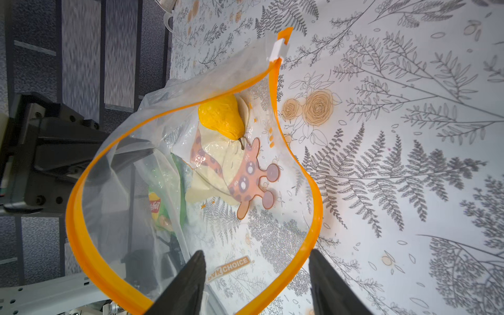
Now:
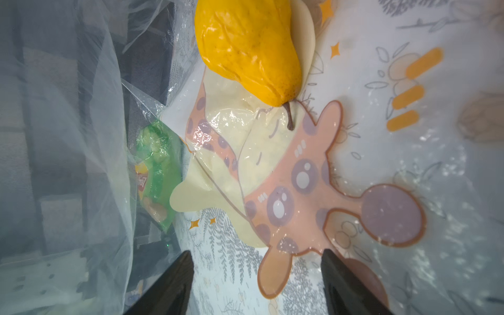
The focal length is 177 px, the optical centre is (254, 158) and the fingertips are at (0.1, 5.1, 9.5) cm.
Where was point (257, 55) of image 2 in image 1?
[224, 122]
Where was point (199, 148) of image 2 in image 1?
[199, 165]
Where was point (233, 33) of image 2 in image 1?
[214, 115]
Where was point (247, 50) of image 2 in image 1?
[220, 121]
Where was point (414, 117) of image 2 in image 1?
[274, 143]
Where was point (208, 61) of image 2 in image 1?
[203, 124]
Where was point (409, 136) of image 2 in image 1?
[274, 148]
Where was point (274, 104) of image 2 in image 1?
[234, 139]
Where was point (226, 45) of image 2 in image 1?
[211, 119]
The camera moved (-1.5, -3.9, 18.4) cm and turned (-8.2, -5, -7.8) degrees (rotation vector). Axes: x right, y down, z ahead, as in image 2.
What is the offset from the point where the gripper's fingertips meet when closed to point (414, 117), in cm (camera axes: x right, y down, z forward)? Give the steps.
Match in image 1: (274, 143)
Lens distortion: small
Without the rotation = (274, 143) rotated by (8.2, 5, 7.8) degrees = (294, 121)
Shift in x = 294 - 414 = -120 px
Pixels from centre = 294 - 254 = 40 px
Depth = (focal length * move right - pixels from centre * move ahead) / shift = (177 * (-1.5) - 40 * 18.4) / (-120) = (-265.5 - 736) / (-120) = -1001.5 / (-120) = 8.3 cm
Right of the camera = (x - centre x) * depth / focal length = (414 - 254) * 8.3 / 177 = 7.5 cm
Down from the camera = (y - centre y) * depth / focal length = (117 - 158) * 8.3 / 177 = -1.9 cm
From the fingertips = (right, down, depth) - fingertips = (7.5, -1.9, 8.3) - (0.1, 5.1, 9.5) = (7.4, -7.0, -1.2) cm
Would the fingertips close on that exact spot? no
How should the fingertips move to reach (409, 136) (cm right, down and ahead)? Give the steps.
Match in image 1: (274, 148)
Lens distortion: small
Without the rotation = (274, 148) rotated by (8.2, 5, 7.8) degrees = (293, 126)
Shift in x = 293 - 409 = -116 px
Pixels from centre = 293 - 254 = 39 px
Depth = (focal length * move right - pixels from centre * move ahead) / shift = (177 * (-1.5) - 39 * 18.4) / (-116) = (-265.5 - 717.6) / (-116) = -983.1 / (-116) = 8.5 cm
Right of the camera = (x - centre x) * depth / focal length = (409 - 254) * 8.5 / 177 = 7.4 cm
Down from the camera = (y - centre y) * depth / focal length = (136 - 158) * 8.5 / 177 = -1.1 cm
From the fingertips = (right, down, depth) - fingertips = (7.4, -1.1, 8.5) - (0.1, 5.1, 9.5) = (7.3, -6.2, -1.0) cm
Would the fingertips close on that exact spot? no
